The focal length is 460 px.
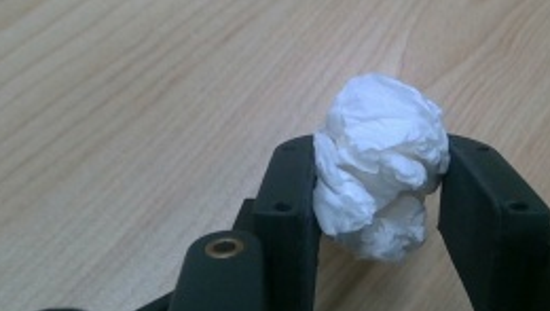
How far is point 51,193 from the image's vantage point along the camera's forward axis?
13.4 centimetres

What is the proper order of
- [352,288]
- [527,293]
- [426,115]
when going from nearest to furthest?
[527,293] < [426,115] < [352,288]

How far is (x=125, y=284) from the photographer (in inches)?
4.88

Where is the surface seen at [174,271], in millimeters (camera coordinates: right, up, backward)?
(-26, -30, -125)

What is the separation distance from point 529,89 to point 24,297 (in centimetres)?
15.9

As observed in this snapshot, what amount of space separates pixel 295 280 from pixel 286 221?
0.010 meters

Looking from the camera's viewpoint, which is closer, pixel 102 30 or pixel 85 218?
pixel 85 218

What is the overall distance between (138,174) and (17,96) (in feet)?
0.149

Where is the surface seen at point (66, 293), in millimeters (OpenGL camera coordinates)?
(-52, -35, -124)

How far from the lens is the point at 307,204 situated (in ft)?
0.259

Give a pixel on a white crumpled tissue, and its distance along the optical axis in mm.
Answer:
(379, 168), 88 mm

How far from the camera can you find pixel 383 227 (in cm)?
9.2

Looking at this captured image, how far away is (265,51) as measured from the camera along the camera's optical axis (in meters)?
0.151

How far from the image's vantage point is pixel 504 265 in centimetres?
7.1

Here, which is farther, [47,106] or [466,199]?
[47,106]

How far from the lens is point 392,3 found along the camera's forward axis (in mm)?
158

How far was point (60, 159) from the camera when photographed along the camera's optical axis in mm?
138

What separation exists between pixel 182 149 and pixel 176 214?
0.020 meters
